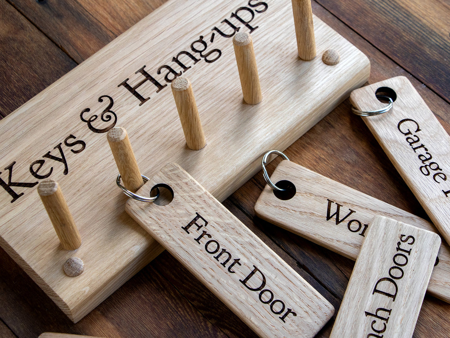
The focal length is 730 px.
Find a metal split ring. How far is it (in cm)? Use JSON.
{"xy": [134, 194], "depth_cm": 41.7}
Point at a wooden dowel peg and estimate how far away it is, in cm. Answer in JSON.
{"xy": [247, 68], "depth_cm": 43.0}
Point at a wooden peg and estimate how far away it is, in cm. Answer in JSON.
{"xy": [188, 112], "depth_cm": 41.7}
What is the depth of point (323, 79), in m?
0.46
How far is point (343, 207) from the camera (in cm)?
42.3
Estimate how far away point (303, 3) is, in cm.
43.7
